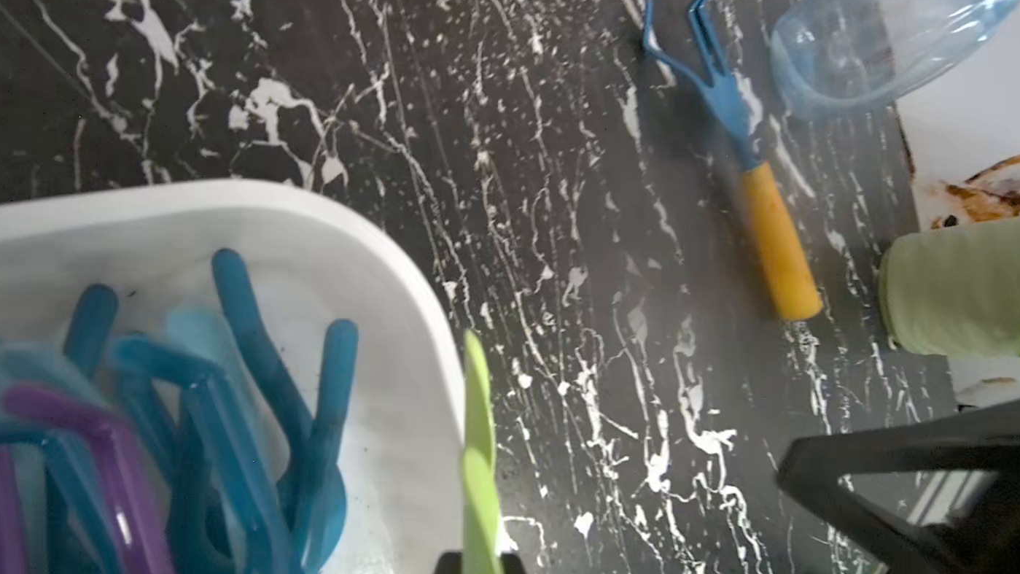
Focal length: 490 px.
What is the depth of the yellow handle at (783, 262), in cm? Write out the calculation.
Physical size ≈ 9.6 cm
Edge pixels: (751, 170), (803, 319)
Apparent size = sqrt((803 - 751)^2 + (319 - 170)^2) = 158 px
Distance from the camera = focal length * physical size / apparent size = 490 * 9.6 / 158 = 29.8 cm
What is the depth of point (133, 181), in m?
0.15
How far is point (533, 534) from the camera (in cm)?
21.5
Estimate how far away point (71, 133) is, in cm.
14.1
